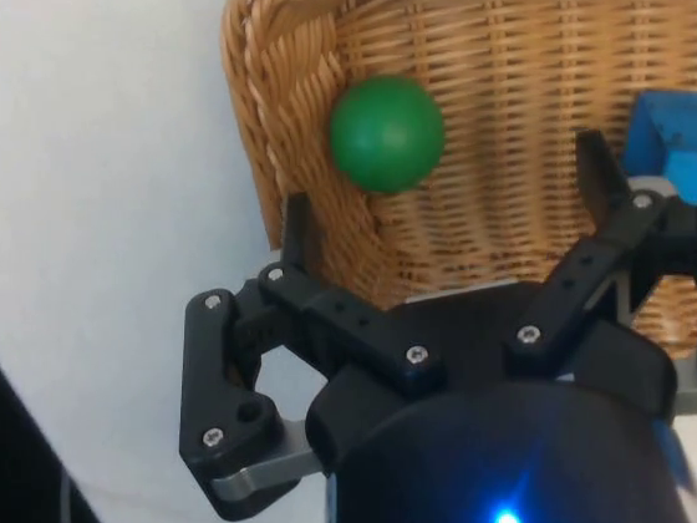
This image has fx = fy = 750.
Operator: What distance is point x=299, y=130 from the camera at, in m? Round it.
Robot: Close to 0.28 metres.
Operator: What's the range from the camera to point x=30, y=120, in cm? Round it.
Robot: It's about 35 centimetres away.
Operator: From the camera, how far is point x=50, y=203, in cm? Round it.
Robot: Point x=50, y=203 sits about 38 centimetres away.
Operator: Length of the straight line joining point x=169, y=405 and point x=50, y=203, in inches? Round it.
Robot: Close to 6 inches.
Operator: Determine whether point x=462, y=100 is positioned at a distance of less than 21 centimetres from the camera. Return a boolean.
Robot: false
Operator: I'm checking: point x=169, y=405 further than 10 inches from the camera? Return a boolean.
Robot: true
